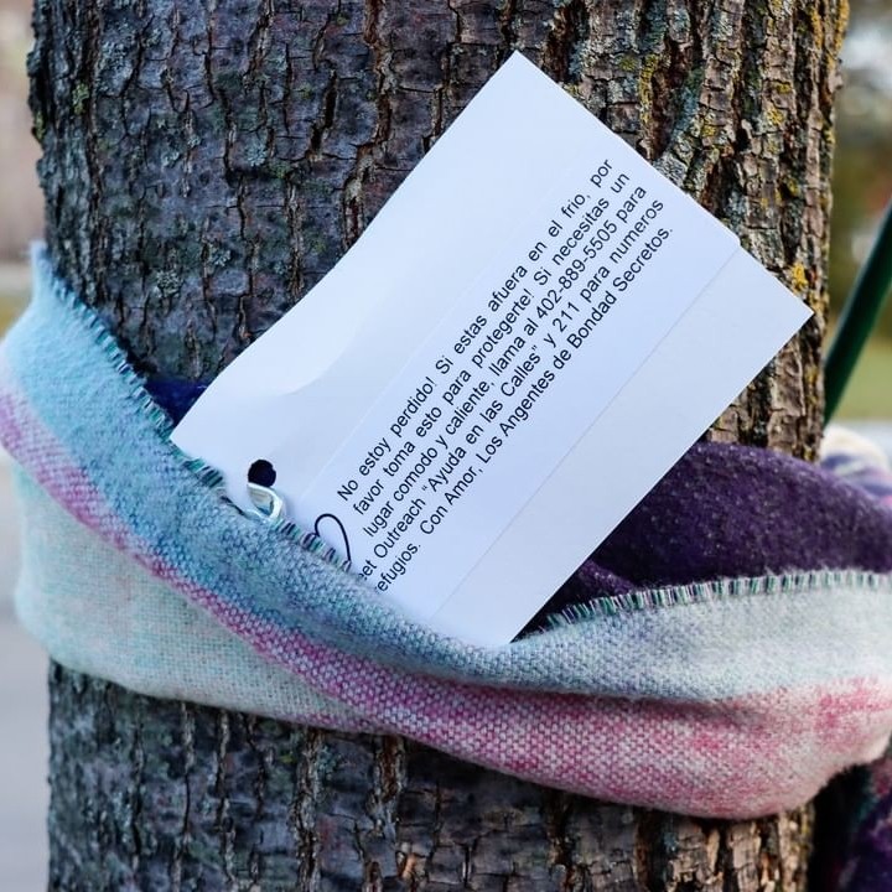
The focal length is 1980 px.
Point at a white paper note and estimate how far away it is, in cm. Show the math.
Pixel: (496, 362)
Endpoints: (302, 525), (689, 198)
Size in pixels = sqrt((689 - 302)^2 + (525 - 198)^2) = 507 px
Real size: about 12.3 cm
Depth = focal length * real size / size in pixels = 1980 * 12.3 / 507 = 48.0 cm
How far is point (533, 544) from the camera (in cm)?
48.3
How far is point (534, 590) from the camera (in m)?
0.483
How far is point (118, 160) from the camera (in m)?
0.517
